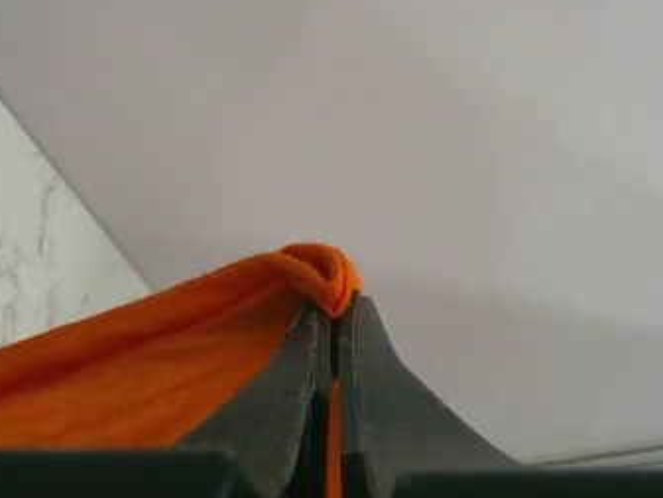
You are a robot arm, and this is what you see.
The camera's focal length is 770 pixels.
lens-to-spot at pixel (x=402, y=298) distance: 0.913 m
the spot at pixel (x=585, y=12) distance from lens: 0.652 m
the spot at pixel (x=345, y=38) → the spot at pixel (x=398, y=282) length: 0.314 m
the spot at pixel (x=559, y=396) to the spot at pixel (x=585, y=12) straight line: 0.538 m
